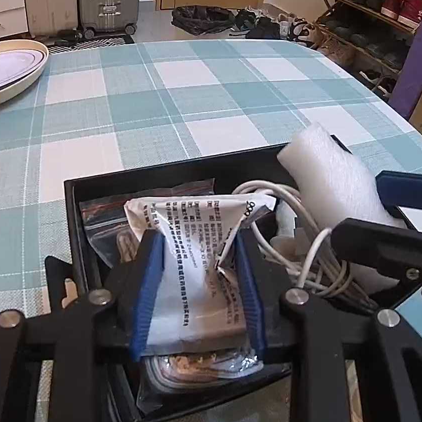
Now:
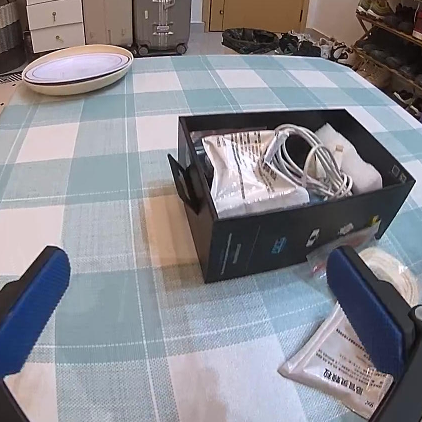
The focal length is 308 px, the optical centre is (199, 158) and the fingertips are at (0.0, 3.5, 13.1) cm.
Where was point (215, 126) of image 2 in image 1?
[129, 188]
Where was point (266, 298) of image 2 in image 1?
out of view
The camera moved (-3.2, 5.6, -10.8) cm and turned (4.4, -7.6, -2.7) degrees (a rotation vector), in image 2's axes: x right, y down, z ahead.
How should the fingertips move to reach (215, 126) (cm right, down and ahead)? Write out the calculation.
Same point in image 1: (129, 188)
Lens distortion: small
With the camera's turn undone = (129, 188) rotated by (-4.4, 7.6, 2.7) degrees = (169, 209)
Shift in y = 209 - 126 = 83 px
Pixels from centre = 209 - 158 = 51 px
Depth = (focal length * move down - pixels from centre * move ahead) / shift = (308 * 5.6 - 51 * (-10.8)) / 83 = (1724.8 - (-550.8)) / 83 = 2275.6 / 83 = 27.4 cm
Right of the camera = (x - centre x) * depth / focal length = (215 - 199) * 27.4 / 308 = 1.4 cm
Down from the camera = (y - centre y) * depth / focal length = (126 - 158) * 27.4 / 308 = -2.8 cm
From the fingertips = (right, down, depth) - fingertips = (1.4, -2.8, 27.4) - (0.0, 3.5, 13.1) = (1.4, -6.3, 14.3) cm
Would closing now pinch that exact spot? no
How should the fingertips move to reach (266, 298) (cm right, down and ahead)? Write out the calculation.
Same point in image 1: out of view, so can't triangulate
Depth by eye: about 20.8 cm
Right of the camera: about 5.0 cm
Down from the camera: about 10.3 cm
From the fingertips = (right, down, depth) - fingertips = (5.0, 10.3, 20.8) - (0.0, 3.5, 13.1) = (5.0, 6.8, 7.7) cm
Would closing now pinch that exact spot? no
